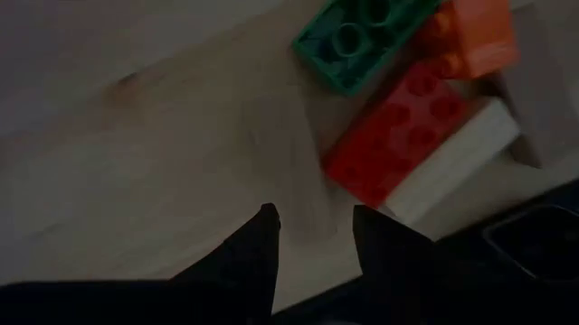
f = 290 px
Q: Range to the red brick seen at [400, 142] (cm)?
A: I'd estimate 13.1cm.
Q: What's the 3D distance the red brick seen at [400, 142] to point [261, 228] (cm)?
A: Estimated: 8.2cm.
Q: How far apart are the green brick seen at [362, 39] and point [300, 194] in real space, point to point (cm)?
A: Close to 8.0cm.
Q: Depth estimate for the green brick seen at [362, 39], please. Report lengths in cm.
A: About 11.5cm from the camera.
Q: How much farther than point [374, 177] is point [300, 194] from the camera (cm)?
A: Point [300, 194] is farther by 2.1cm.
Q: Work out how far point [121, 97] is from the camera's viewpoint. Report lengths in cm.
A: Roughly 13.3cm.
